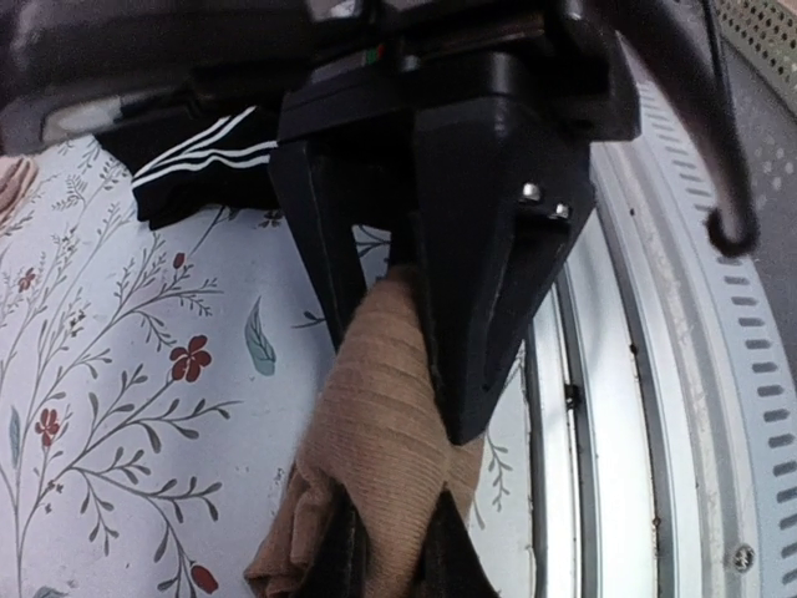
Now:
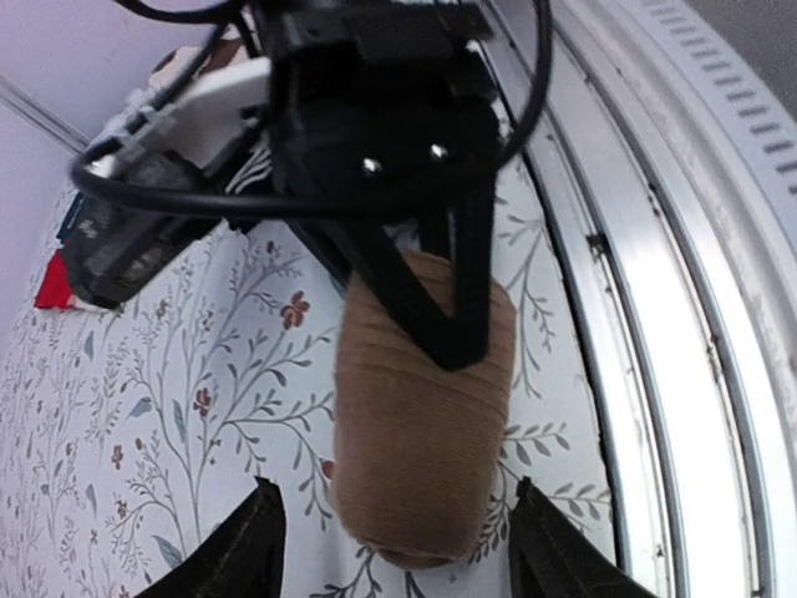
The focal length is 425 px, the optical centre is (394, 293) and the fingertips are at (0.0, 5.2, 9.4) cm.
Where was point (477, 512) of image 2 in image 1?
out of view
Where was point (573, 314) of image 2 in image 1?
[532, 474]
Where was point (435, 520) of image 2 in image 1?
out of view
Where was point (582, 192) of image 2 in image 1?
[568, 330]
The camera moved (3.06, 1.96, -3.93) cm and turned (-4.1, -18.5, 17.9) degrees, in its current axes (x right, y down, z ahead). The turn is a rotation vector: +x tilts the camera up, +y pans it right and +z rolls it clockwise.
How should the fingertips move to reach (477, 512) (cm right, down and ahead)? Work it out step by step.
Same point in image 1: out of view, so can't triangulate
Estimated depth ≈ 10.8 cm
Right of the camera ≈ 2.3 cm
Down from the camera ≈ 6.2 cm
Offset = (right, down, depth) - fingertips = (2.3, 6.2, 10.8) - (0.0, 5.2, 9.4) = (2.3, 1.0, 1.4) cm
If I closed now, would that point be between the fingertips? maybe
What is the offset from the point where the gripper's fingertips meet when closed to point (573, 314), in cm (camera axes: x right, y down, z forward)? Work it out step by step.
Same point in image 1: (532, 474)
Lens distortion: large, but it mostly cancels out here
With the camera's turn undone = (532, 474) rotated by (4.1, 18.5, -17.9) degrees = (757, 389)
Disparity in x = 757 - 573 = 184 px
Pixels from centre = 757 - 394 = 363 px
Depth = (focal length × move right - pixels from centre × move ahead) / disparity = (425 × 3.06 - 363 × (-3.93)) / 184 = (1300.5 - (-1426.59)) / 184 = 2727.09 / 184 = 14.8 cm
Right of the camera ≈ 6.6 cm
Down from the camera ≈ 0.8 cm
Offset = (right, down, depth) - fingertips = (6.6, 0.8, 14.8) - (0.0, 5.2, 9.4) = (6.6, -4.4, 5.4) cm
If I closed now, would that point be between the fingertips? no
